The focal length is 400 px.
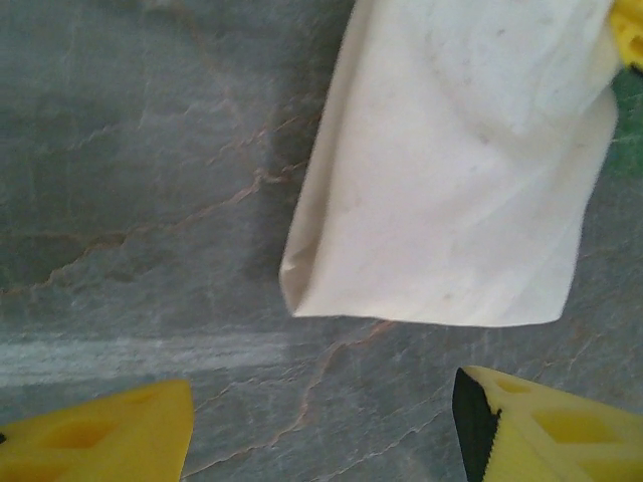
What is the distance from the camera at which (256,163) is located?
6.08 inches

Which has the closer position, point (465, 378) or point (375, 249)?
point (465, 378)

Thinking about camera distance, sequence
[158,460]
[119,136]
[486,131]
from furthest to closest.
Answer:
[486,131]
[119,136]
[158,460]

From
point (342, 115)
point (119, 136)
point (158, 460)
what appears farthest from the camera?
point (342, 115)

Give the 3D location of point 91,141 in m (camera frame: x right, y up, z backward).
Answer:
(-0.071, 0.032, -0.125)

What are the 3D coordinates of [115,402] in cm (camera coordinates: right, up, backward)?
(-3.7, -2.9, -7.2)

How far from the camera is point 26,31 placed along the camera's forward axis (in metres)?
0.11

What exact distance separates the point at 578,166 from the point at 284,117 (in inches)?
6.69

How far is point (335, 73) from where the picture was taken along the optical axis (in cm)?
14.8

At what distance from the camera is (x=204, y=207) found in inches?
5.82

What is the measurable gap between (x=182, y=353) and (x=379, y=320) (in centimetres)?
10.1

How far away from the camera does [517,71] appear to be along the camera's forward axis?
0.18 m

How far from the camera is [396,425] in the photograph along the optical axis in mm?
236

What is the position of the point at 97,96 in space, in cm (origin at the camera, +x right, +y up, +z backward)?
(-6.9, 4.6, -12.3)

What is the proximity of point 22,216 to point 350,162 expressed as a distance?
10.7 centimetres

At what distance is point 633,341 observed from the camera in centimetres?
40.9

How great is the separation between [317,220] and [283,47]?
0.07 metres

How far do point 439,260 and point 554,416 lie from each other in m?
0.11

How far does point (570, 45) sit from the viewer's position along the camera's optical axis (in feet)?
0.64

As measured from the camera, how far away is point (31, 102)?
0.12 meters

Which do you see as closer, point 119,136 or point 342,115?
point 119,136

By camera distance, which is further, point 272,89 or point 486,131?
point 486,131

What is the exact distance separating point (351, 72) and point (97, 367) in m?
0.14
